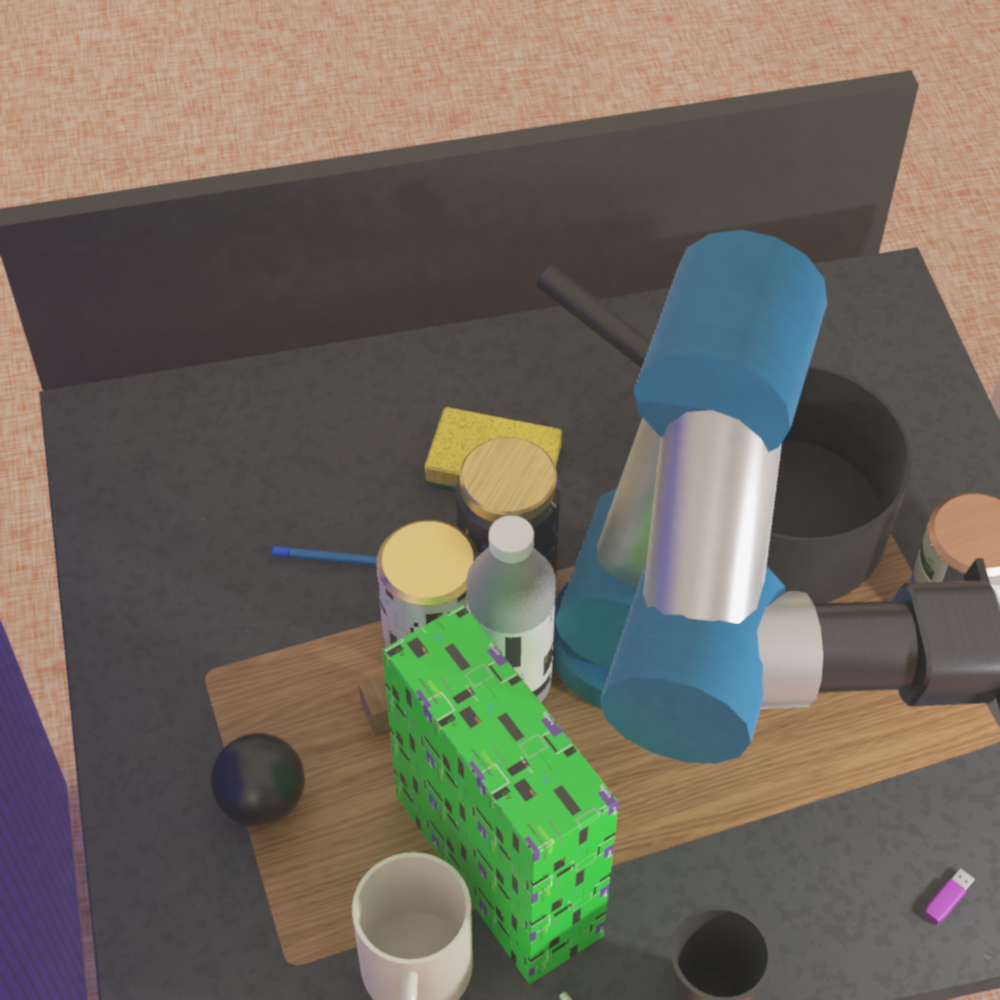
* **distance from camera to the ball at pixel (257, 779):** 4 feet
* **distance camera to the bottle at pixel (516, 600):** 4 feet
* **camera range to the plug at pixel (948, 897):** 4 feet
